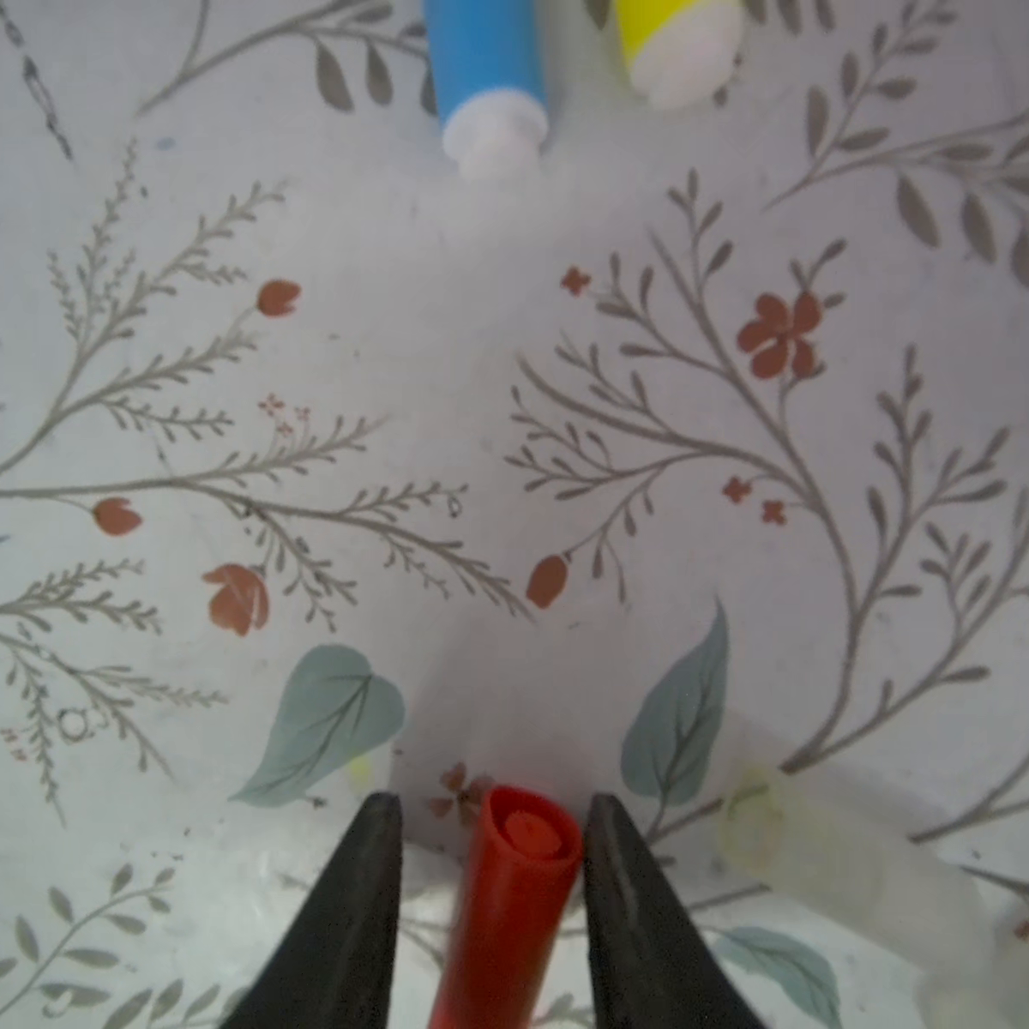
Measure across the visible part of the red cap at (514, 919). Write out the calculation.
Actual size ~ 1.5 cm
Opposite edges: (460, 904), (556, 931)
Size in the image = sqrt((556 - 460)**2 + (931 - 904)**2) = 100 px
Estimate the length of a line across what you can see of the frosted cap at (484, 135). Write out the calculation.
Actual size ~ 1.4 cm
Opposite edges: (442, 135), (545, 135)
Size in the image = 545 - 442 = 103 px
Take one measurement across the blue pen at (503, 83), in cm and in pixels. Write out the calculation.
Actual size ~ 1.5 cm
Opposite edges: (436, 92), (542, 78)
Size in the image = sqrt((542 - 436)**2 + (92 - 78)**2) = 107 px
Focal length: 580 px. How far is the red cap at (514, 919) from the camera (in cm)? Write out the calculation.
Distance from the camera = focal length * actual size / size in the image = 580 * 1.5 / 100 = 8.7 cm
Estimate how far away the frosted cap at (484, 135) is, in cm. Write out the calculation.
Distance from the camera = focal length * actual size / size in the image = 580 * 1.4 / 103 = 7.9 cm
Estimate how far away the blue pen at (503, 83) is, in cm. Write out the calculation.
Distance from the camera = focal length * actual size / size in the image = 580 * 1.5 / 107 = 8.1 cm
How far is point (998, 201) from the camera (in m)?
0.09
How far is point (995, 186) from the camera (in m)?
0.09
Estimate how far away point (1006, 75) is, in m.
0.08
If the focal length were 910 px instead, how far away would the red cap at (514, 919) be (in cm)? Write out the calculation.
Distance from the camera = focal length * actual size / size in the image = 910 * 1.5 / 100 = 13.7 cm
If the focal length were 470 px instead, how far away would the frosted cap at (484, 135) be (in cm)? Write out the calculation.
Distance from the camera = focal length * actual size / size in the image = 470 * 1.4 / 103 = 6.4 cm
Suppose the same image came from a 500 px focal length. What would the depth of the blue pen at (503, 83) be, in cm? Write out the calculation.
Distance from the camera = focal length * actual size / size in the image = 500 * 1.5 / 107 = 7.0 cm
